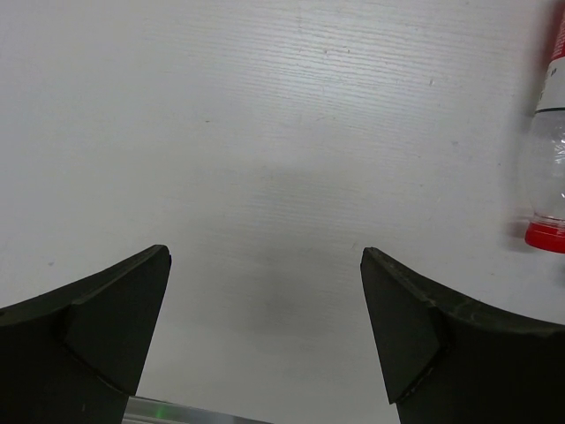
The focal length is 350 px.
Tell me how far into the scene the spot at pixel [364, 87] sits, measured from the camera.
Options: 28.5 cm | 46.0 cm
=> 28.5 cm
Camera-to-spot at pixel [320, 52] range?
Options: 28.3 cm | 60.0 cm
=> 28.3 cm
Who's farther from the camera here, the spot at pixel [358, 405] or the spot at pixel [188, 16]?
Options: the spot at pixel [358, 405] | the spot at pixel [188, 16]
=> the spot at pixel [358, 405]
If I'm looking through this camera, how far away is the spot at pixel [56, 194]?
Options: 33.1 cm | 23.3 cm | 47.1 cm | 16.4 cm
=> 33.1 cm
